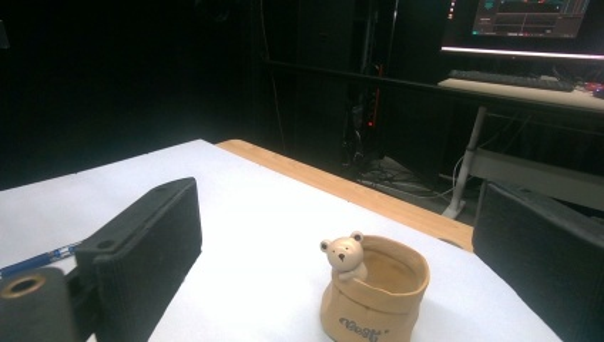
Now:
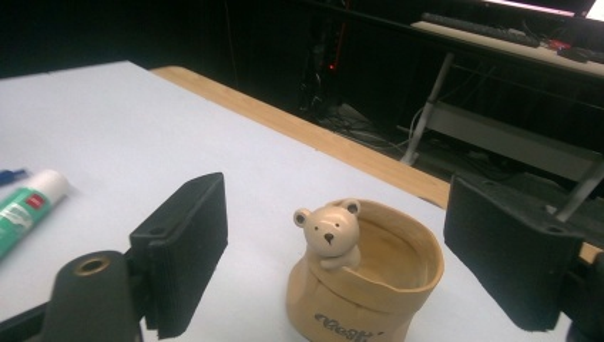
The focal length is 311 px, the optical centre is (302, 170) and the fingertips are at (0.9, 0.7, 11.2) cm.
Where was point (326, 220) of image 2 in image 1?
[340, 246]
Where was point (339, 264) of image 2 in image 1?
[351, 276]
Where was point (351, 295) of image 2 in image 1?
[361, 300]
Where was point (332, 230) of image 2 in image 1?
[343, 251]
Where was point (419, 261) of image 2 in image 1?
[416, 280]
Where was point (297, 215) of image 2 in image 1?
[321, 244]
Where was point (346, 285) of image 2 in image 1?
[357, 292]
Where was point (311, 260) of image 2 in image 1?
[334, 276]
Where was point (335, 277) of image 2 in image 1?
[349, 286]
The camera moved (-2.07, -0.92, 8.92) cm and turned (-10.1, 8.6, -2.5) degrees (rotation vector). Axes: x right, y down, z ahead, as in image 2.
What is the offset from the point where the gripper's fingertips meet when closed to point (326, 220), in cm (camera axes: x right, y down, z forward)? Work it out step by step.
Match in image 1: (340, 246)
Lens distortion: small
With the camera's turn undone = (340, 246) rotated by (10.1, -8.6, 2.5) degrees = (291, 190)
Shift in x = 291 - 326 = -35 px
Pixels from centre = 291 - 302 = -11 px
Depth = (focal length * move right - pixels from centre * move ahead) / shift = (311 * (-2.07) - (-11) * 8.92) / (-35) = (-643.77 - (-98.12)) / (-35) = -545.65 / (-35) = 15.6 cm
Right of the camera = (x - centre x) * depth / focal length = (326 - 302) * 15.6 / 311 = 1.2 cm
Down from the camera = (y - centre y) * depth / focal length = (220 - 170) * 15.6 / 311 = 2.5 cm
From the fingertips = (right, down, depth) - fingertips = (1.2, 2.5, 15.6) - (0.9, 0.7, 11.2) = (0.3, 1.8, 4.4) cm
If I closed now, would that point be between the fingertips? no
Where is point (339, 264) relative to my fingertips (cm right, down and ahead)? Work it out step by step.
Match in image 1: (351, 276)
Lens distortion: small
With the camera's turn undone = (351, 276) rotated by (10.1, -8.6, 2.5) degrees = (300, 218)
Shift in y = 218 - 264 = -46 px
Pixels from centre = 218 - 170 = 48 px
Depth = (focal length * move down - pixels from centre * move ahead) / shift = (311 * (-0.92) - 48 * 8.92) / (-46) = (-286.12 - 428.16) / (-46) = -714.28 / (-46) = 15.5 cm
Right of the camera = (x - centre x) * depth / focal length = (339 - 302) * 15.5 / 311 = 1.8 cm
Down from the camera = (y - centre y) * depth / focal length = (264 - 170) * 15.5 / 311 = 4.7 cm
From the fingertips = (right, down, depth) - fingertips = (1.8, 4.7, 15.5) - (0.9, 0.7, 11.2) = (0.9, 4.0, 4.3) cm
If I closed now, would that point be between the fingertips? no
